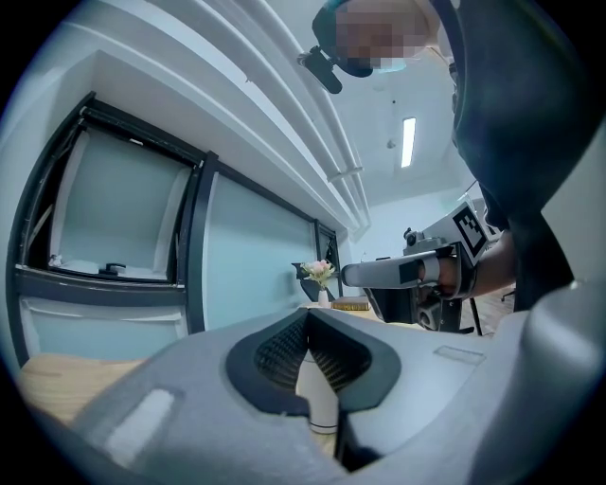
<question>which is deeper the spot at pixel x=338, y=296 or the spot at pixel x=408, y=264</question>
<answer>the spot at pixel x=338, y=296</answer>
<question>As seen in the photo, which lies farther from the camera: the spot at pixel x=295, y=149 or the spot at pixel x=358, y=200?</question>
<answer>the spot at pixel x=358, y=200</answer>
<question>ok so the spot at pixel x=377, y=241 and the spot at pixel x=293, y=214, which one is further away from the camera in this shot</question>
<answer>the spot at pixel x=377, y=241</answer>
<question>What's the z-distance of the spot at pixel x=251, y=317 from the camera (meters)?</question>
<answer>0.99 m</answer>
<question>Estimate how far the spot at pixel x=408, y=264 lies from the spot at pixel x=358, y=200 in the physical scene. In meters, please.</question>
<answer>2.37 m</answer>
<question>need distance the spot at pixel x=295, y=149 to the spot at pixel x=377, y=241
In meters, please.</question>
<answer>3.05 m</answer>
